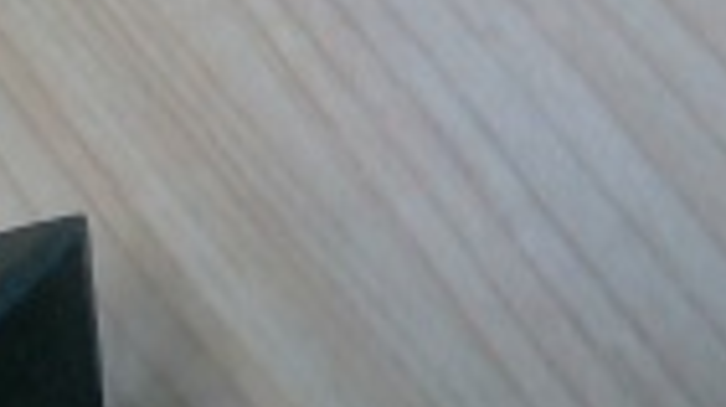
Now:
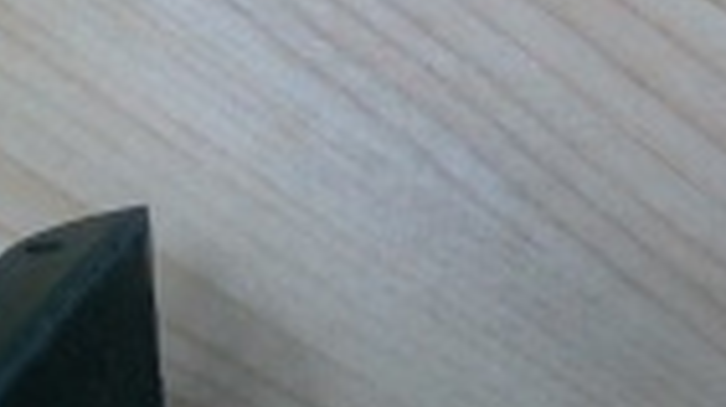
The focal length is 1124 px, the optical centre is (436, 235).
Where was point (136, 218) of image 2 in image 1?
on the gripper
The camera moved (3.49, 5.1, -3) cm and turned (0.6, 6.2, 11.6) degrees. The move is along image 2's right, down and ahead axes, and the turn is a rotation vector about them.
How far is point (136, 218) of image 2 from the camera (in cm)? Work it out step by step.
Match in image 1: it moves with the camera, so can't triangulate
Estimated depth ~ 9.1 cm
